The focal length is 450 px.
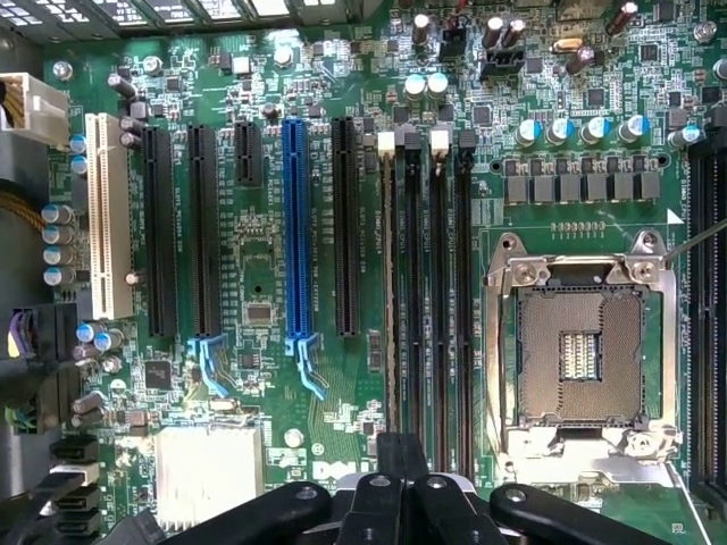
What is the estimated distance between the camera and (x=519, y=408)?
0.613 feet

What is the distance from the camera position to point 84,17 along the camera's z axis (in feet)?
0.595

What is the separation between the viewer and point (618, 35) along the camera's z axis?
0.180 m

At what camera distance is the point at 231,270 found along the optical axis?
0.646 ft

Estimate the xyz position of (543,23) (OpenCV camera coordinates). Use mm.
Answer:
(75, -105, 183)

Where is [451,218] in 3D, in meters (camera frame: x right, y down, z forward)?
(0.037, -0.025, 0.188)

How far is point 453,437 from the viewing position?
190mm

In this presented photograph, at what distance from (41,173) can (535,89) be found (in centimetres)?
21.9

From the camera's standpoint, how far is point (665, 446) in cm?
18.1

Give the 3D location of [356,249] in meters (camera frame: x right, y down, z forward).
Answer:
(-0.003, -0.012, 0.189)

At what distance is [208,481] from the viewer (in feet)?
0.637

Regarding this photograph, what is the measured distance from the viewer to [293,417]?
7.74 inches

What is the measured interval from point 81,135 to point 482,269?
0.597 feet

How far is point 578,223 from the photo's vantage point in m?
0.184

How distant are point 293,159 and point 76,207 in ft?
0.334

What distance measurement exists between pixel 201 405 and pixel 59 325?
6.9 centimetres

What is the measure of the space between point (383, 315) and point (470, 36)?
0.122 metres

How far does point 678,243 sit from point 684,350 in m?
0.044
